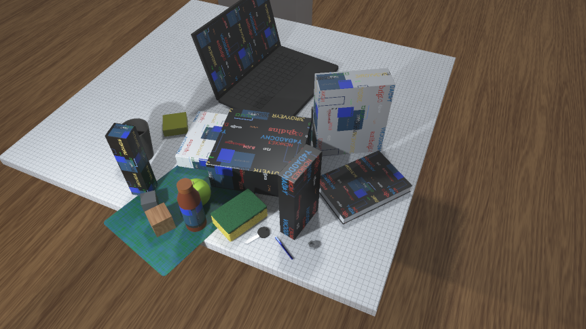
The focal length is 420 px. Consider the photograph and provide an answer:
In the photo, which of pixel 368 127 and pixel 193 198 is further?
pixel 368 127

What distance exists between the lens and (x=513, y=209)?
1.676m

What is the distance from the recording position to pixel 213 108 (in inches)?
46.26

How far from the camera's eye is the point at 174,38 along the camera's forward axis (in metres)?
1.414

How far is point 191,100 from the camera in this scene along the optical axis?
3.927ft

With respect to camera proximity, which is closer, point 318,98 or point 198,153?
point 318,98

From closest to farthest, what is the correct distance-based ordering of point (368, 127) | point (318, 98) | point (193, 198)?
1. point (193, 198)
2. point (318, 98)
3. point (368, 127)

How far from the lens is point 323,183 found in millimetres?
966

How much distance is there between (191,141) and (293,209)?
1.205 ft

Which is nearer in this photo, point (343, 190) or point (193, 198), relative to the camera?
point (193, 198)

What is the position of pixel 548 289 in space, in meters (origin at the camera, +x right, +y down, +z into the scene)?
(0.879, 0.429, 1.452)

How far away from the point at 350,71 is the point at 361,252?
1.297 ft

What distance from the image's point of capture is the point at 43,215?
1662 mm

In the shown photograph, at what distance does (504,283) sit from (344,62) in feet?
3.089

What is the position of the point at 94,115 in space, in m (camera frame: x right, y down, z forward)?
(-0.549, -0.135, 1.156)

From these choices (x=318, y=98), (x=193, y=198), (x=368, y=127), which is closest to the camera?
(x=193, y=198)

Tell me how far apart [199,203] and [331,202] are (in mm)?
287

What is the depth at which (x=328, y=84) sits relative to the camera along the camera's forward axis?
906 mm

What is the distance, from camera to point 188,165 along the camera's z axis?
40.09 inches

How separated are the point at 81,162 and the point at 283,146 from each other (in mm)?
510

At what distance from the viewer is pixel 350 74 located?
0.929m

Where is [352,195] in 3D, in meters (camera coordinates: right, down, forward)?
(0.132, 0.068, 0.943)

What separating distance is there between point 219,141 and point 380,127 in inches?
14.97
